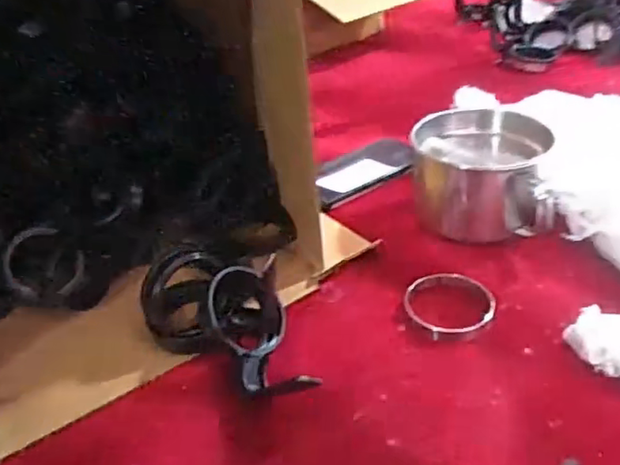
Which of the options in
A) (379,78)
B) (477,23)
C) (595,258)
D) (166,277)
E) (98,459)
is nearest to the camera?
(98,459)

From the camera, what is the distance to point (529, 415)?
0.405 metres

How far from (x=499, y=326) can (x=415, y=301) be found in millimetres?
69

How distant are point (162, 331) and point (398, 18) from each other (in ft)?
3.271

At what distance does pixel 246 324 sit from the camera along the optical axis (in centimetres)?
47.8

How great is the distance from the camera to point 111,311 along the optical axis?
1.854 feet

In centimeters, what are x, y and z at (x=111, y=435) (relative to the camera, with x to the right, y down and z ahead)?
(-14.1, 14.4, 42.6)

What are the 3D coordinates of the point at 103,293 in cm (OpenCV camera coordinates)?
(-19.1, 5.7, 55.6)

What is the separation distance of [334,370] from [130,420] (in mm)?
152

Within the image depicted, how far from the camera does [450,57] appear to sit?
1152 mm

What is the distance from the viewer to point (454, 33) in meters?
1.205

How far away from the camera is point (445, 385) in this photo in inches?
17.26

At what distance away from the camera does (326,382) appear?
0.443m

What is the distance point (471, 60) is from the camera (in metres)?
1.127

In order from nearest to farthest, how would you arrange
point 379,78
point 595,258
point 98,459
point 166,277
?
point 98,459
point 166,277
point 595,258
point 379,78

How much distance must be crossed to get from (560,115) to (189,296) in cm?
50.1

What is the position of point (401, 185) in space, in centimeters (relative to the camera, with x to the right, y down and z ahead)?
(9.9, -5.1, 65.3)

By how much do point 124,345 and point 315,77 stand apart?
25.60 inches

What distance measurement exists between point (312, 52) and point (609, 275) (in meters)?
0.714

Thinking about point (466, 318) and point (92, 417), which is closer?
point (92, 417)

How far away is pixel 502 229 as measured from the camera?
56.0cm

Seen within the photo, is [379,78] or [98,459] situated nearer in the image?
[98,459]
